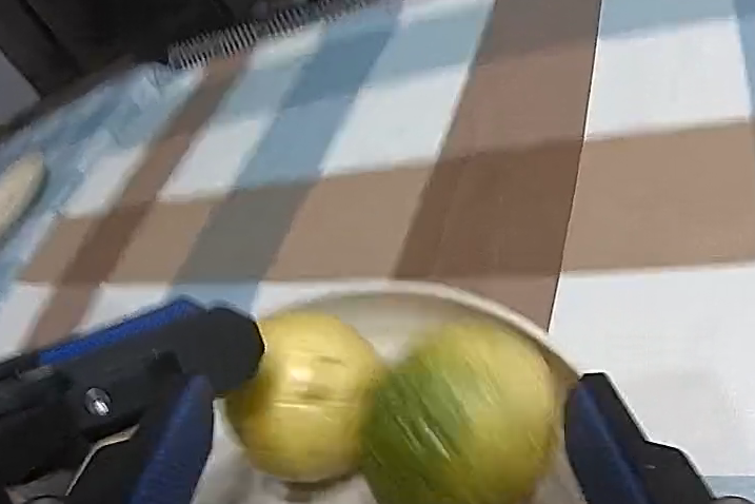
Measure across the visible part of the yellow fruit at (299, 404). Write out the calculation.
Physical size ≈ 4.8 cm
Endpoints: (279, 478), (324, 313)
Size in the image = √((324 − 279)² + (478 − 313)²) = 171 px
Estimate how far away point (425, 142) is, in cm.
28.9
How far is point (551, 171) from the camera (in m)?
0.24
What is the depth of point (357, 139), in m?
0.32
